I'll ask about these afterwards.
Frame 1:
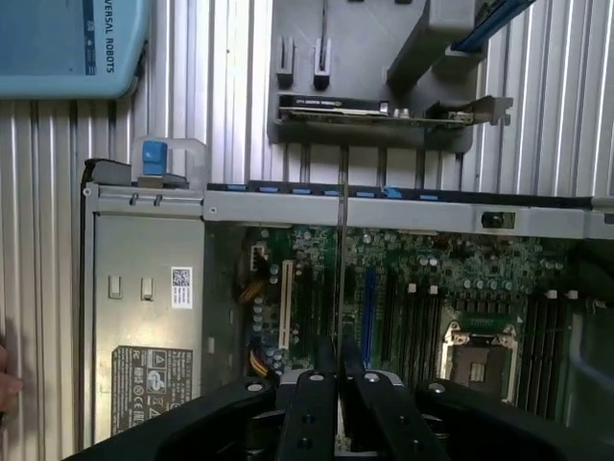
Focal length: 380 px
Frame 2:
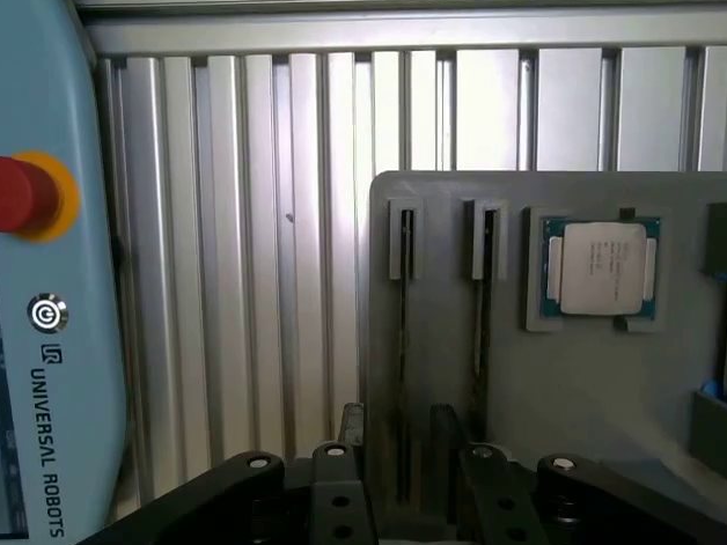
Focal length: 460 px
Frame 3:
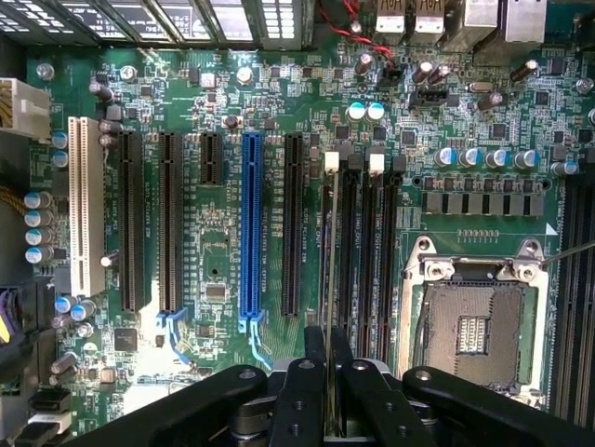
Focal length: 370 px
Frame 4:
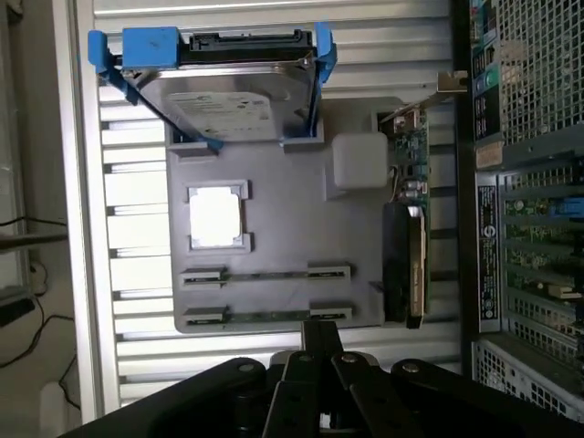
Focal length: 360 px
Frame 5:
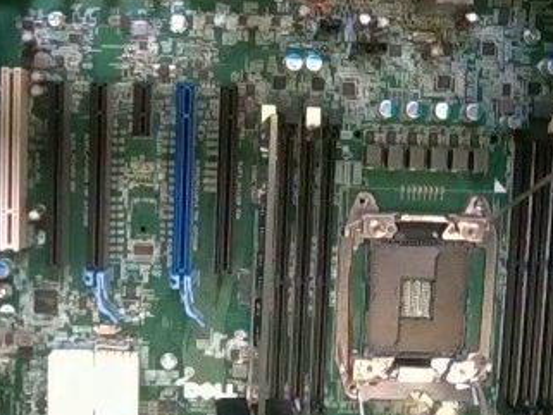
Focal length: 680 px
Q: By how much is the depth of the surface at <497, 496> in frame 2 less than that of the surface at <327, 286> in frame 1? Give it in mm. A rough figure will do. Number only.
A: 292
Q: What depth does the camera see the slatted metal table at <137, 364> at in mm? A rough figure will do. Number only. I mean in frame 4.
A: 337
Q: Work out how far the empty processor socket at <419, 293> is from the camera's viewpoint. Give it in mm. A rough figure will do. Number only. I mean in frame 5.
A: 342
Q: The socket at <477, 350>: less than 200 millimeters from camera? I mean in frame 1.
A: No
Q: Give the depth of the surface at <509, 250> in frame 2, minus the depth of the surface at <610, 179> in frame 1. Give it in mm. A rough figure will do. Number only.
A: -170
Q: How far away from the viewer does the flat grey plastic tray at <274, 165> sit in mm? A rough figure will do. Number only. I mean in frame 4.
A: 324
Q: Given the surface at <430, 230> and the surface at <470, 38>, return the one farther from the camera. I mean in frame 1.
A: surface at <470, 38>
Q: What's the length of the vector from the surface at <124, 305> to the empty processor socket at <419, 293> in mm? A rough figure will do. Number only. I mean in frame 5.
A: 145
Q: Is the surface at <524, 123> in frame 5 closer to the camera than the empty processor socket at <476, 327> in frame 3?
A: No
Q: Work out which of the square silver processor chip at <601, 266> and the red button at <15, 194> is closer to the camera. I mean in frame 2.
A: red button
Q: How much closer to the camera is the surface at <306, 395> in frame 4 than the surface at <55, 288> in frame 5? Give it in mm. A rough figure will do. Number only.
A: 240
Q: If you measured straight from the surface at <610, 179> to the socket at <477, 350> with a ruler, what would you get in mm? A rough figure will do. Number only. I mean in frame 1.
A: 227
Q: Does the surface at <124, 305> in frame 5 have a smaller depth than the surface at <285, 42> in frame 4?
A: No
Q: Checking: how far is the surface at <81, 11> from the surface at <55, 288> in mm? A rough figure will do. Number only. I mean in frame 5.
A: 136
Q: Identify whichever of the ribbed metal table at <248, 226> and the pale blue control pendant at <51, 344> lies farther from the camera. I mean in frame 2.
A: ribbed metal table
